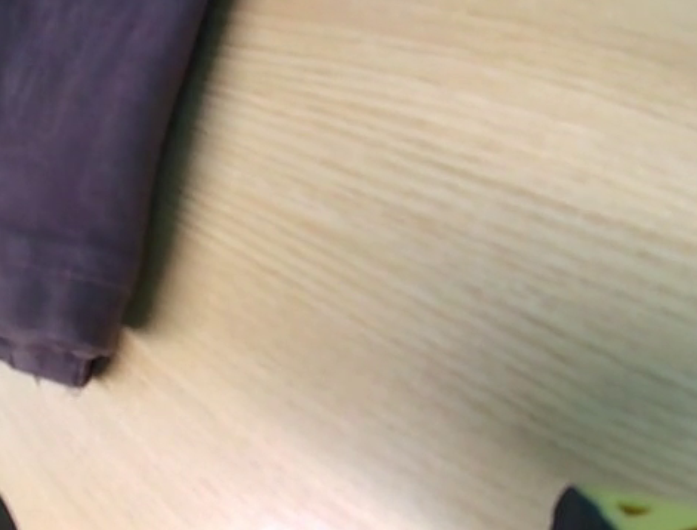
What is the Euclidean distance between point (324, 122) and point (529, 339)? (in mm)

95

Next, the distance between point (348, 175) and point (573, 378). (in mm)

89

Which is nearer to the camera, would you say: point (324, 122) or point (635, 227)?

point (635, 227)

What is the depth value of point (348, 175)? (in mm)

185

